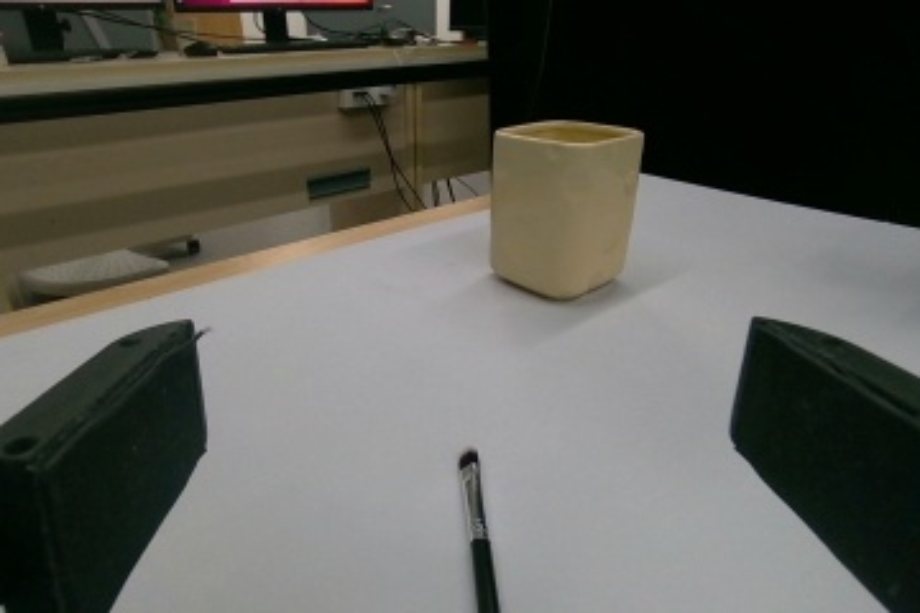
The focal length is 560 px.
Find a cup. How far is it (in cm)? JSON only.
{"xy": [566, 162], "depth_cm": 34.4}
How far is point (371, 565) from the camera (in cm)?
20.4
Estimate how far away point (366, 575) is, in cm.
20.0
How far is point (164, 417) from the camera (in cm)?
7.9
